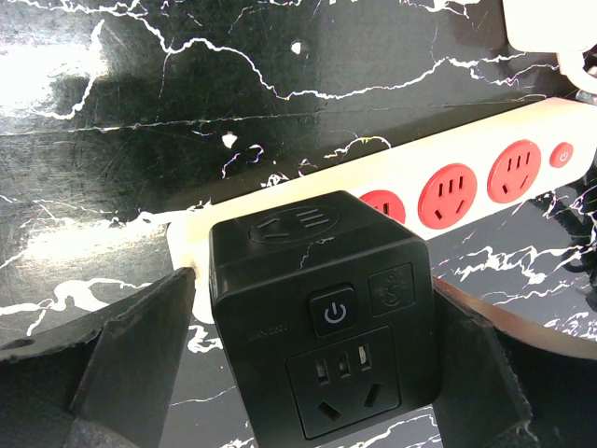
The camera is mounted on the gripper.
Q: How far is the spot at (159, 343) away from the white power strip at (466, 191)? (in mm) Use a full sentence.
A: Between the spot at (159, 343) and the white power strip at (466, 191), the distance is 161 mm.
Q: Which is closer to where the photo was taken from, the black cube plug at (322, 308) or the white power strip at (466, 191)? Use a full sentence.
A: In the comparison between the black cube plug at (322, 308) and the white power strip at (466, 191), the closer to the camera is the black cube plug.
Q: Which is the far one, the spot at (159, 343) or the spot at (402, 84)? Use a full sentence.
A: Ranking the spot at (159, 343) and the spot at (402, 84) by depth, the farther comes out as the spot at (402, 84).
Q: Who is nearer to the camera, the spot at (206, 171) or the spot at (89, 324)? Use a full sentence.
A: Measured from the camera, the closer of the spot at (206, 171) and the spot at (89, 324) is the spot at (89, 324).
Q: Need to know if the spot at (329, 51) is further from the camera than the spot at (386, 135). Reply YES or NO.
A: NO
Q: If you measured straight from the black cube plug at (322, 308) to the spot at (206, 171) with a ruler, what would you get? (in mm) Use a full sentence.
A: The distance from the black cube plug at (322, 308) to the spot at (206, 171) is 99 mm.
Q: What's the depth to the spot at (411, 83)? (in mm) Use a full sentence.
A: The photo places the spot at (411, 83) at a depth of 185 mm.
